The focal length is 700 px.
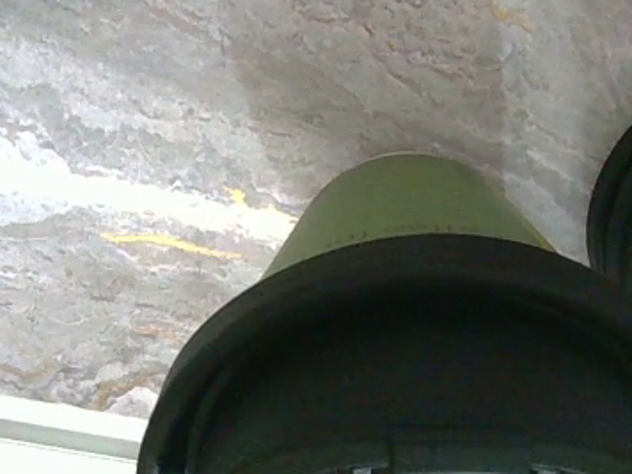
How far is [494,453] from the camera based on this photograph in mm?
70

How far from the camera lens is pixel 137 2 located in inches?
7.40

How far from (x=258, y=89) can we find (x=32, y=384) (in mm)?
124

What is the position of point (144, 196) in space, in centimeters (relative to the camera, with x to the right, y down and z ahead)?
(-4.8, -1.1, 20.7)

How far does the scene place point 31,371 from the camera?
9.17 inches

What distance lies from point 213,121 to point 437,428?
14.1cm

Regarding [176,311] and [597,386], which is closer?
[597,386]

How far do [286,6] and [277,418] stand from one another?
131 millimetres

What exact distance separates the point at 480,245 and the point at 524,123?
0.364 ft

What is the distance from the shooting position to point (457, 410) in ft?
0.241

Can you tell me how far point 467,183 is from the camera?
0.510 ft

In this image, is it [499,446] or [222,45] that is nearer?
[499,446]

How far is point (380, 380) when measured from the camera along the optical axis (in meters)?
0.079

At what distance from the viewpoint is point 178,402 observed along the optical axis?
3.69 inches

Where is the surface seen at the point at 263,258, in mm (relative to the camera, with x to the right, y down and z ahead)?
(-15, 7, 211)

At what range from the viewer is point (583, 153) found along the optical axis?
190 mm

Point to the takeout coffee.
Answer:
(398, 213)

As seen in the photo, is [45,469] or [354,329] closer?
[354,329]
